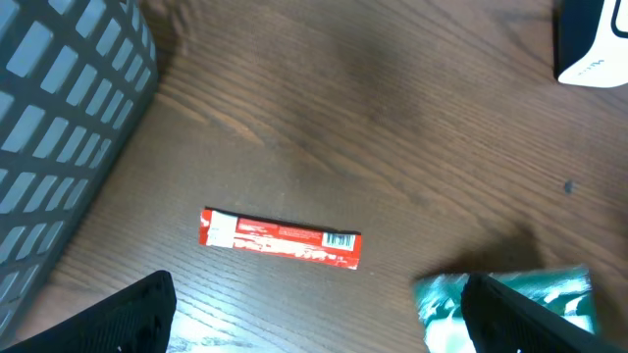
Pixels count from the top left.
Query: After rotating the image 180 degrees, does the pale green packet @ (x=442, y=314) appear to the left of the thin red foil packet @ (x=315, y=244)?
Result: yes
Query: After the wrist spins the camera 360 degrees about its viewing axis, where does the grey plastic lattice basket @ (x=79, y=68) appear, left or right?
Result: left
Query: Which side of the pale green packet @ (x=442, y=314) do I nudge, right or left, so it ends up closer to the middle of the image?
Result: right
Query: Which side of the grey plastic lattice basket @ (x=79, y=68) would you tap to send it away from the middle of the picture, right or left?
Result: right
